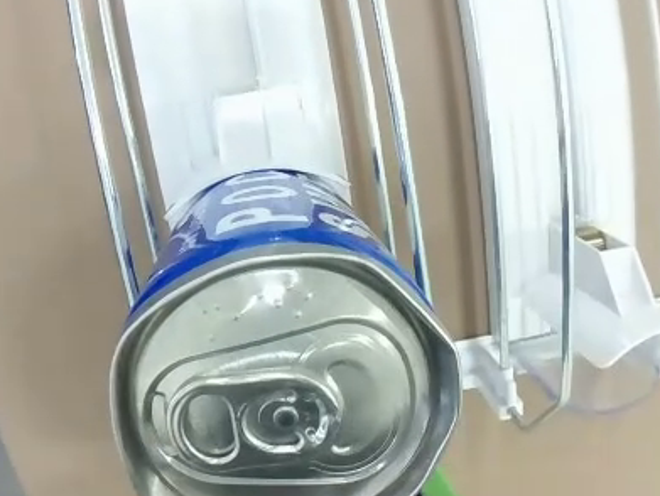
depth of pixel (529, 132)
Use centimeters. Roughly is fine. Digits only. 22
I'd like the distance from the camera to pixel (139, 188). Use centimeters. Roughly is fine. Digits only. 21
What's the camera's distance to pixel (156, 213) in centimeters? Roughly is fine. Digits only. 21
How far is pixel (608, 285) from me, looking through this camera in centimeters? Roughly is fine. Digits only. 19
